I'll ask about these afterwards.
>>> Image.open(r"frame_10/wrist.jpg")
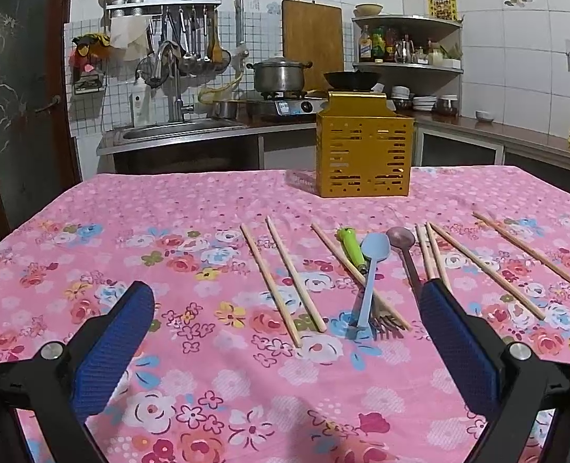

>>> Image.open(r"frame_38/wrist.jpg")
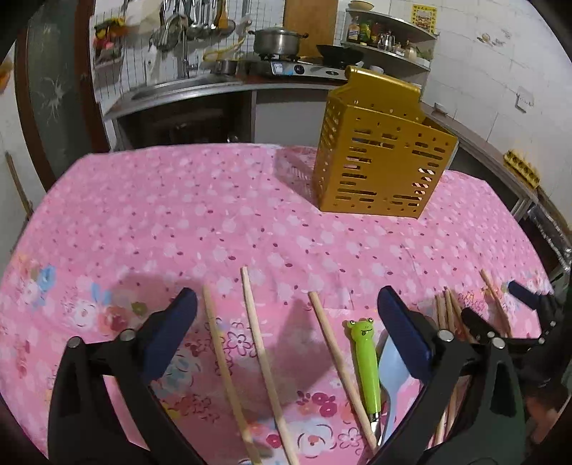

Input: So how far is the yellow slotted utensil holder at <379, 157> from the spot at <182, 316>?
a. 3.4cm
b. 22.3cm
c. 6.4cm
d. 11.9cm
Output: b. 22.3cm
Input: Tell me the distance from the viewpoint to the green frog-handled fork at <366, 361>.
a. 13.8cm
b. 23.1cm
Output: a. 13.8cm
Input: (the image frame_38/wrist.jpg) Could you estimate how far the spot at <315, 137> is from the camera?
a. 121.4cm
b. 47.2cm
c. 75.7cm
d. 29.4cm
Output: a. 121.4cm
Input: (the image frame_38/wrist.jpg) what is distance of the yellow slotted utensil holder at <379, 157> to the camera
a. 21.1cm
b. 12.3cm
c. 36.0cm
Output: a. 21.1cm
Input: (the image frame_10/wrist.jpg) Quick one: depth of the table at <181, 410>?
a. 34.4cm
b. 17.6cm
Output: b. 17.6cm
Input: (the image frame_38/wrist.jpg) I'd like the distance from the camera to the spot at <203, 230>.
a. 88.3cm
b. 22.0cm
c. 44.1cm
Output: b. 22.0cm
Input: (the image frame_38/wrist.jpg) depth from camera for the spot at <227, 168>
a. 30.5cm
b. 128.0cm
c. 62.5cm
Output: a. 30.5cm
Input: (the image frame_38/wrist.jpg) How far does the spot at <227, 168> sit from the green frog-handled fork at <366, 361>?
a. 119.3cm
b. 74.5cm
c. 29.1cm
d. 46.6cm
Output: c. 29.1cm
